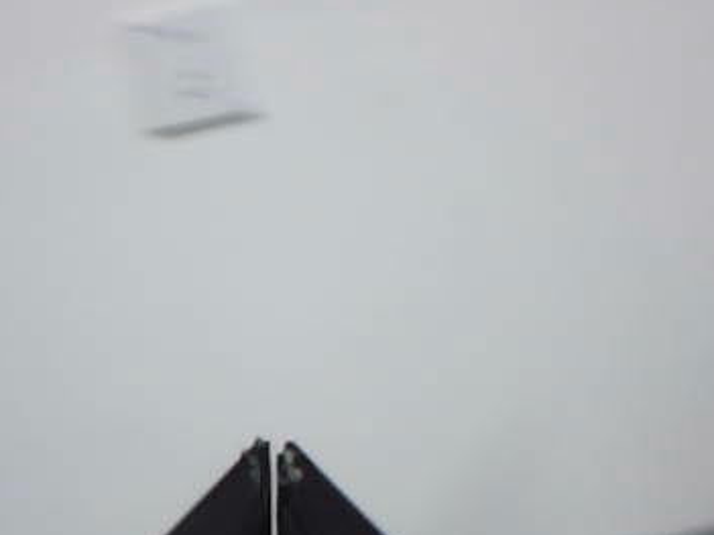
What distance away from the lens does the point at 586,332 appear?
0.848 m

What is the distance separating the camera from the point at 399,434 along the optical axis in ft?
2.679

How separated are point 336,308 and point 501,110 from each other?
0.723 ft

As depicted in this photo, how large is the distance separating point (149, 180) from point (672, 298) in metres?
0.477

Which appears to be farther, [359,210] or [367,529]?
[359,210]

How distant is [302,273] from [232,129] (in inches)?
5.27

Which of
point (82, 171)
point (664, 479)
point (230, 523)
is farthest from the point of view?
point (664, 479)

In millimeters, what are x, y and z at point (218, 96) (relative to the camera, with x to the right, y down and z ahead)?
(-114, -141, 757)

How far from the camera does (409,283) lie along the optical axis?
0.803 m

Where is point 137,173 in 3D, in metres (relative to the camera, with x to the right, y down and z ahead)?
(-0.180, -0.077, 0.747)

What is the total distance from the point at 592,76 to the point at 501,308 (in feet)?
0.705

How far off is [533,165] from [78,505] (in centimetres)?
48.7

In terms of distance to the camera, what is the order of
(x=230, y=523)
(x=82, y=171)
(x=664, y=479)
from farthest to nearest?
1. (x=664, y=479)
2. (x=82, y=171)
3. (x=230, y=523)

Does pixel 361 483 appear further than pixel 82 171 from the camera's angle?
Yes

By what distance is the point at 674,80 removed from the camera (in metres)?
0.843

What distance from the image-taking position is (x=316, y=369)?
31.14 inches

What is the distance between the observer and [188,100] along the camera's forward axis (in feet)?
2.465

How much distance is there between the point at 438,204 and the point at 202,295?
0.711 feet

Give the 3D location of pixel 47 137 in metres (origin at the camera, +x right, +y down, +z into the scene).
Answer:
(-0.249, -0.105, 0.728)

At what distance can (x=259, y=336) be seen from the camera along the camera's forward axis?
777 millimetres

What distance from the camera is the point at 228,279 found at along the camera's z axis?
2.518 feet

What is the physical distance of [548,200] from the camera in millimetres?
825

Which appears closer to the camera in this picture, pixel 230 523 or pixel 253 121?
pixel 230 523
